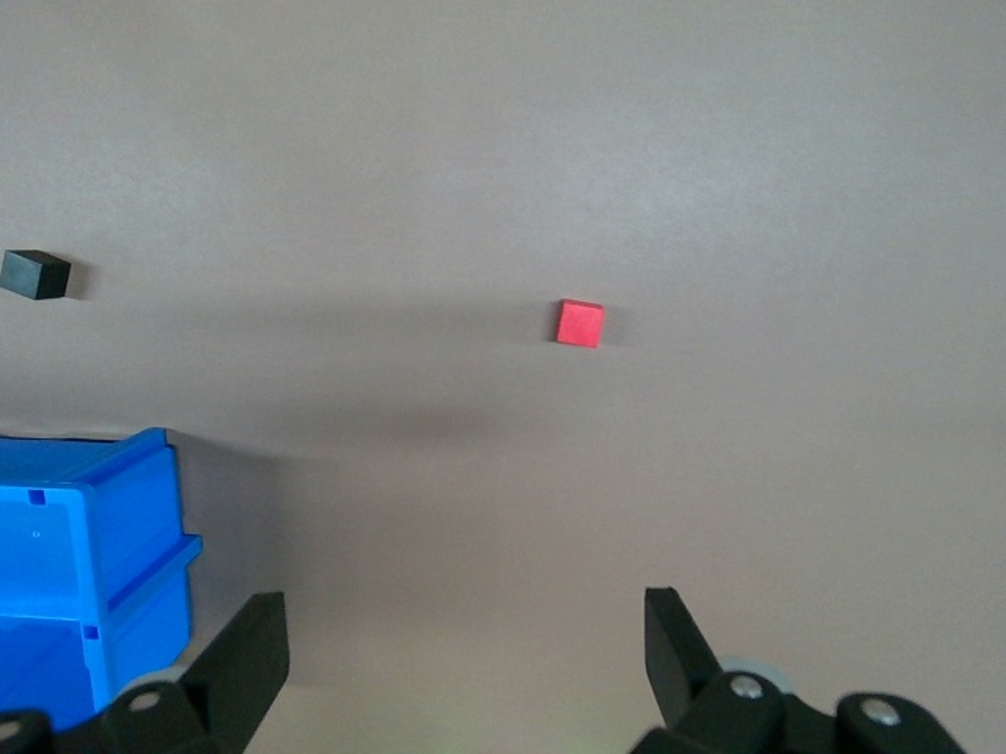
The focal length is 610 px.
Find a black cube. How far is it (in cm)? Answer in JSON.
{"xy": [36, 275], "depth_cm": 54.1}
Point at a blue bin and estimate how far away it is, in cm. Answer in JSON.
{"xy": [96, 550], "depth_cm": 47.8}
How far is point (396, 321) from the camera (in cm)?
56.6
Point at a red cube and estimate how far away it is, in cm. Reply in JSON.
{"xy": [582, 321], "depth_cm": 52.5}
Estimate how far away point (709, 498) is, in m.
0.58
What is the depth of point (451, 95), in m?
0.51
